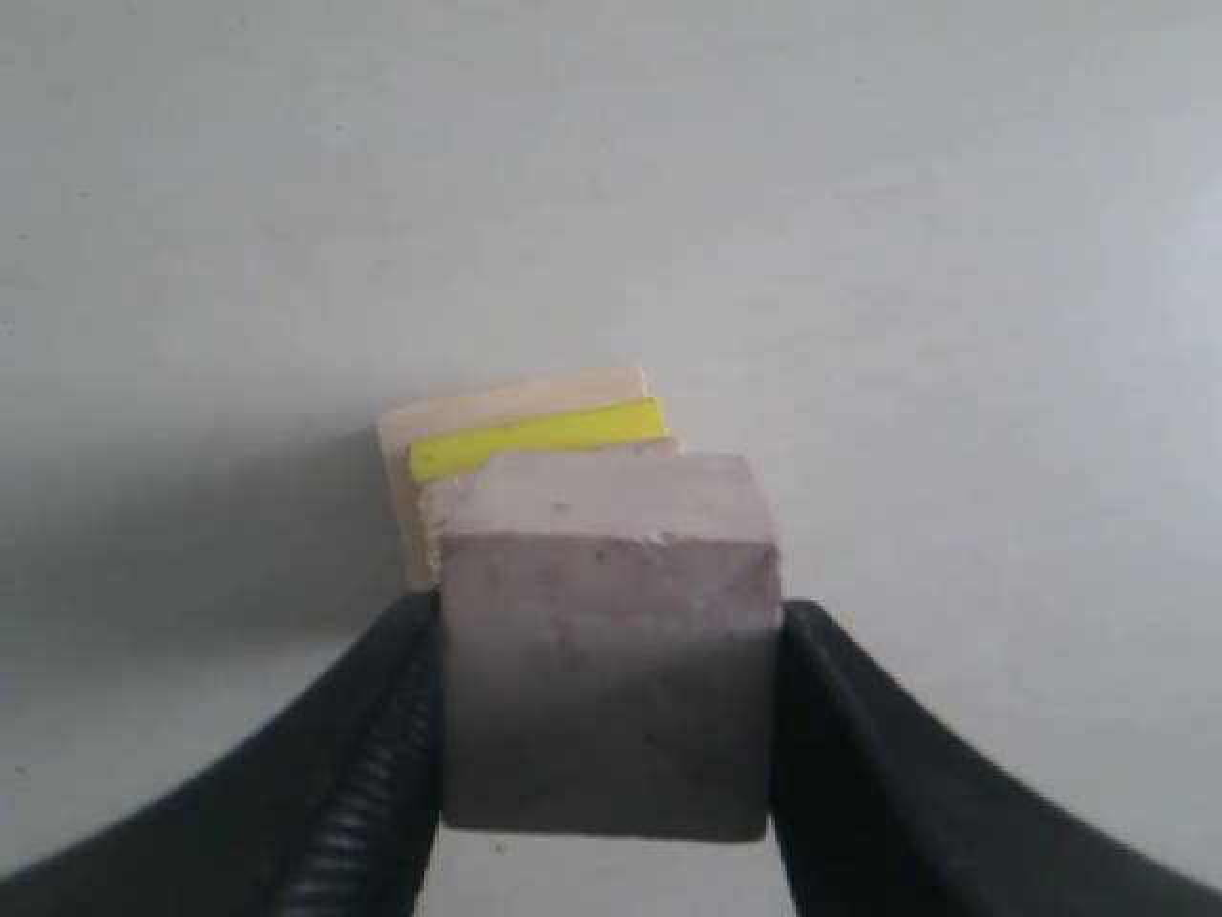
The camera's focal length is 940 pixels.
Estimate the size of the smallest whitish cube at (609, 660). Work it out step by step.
Real size ~ 4.9 cm
Opposite edges: (606, 833), (613, 453)
Size in the image = sqrt((613 - 606)**2 + (833 - 453)**2) = 380 px
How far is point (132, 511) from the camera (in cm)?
33.9
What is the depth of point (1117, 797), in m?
0.381
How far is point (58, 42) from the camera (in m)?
0.343
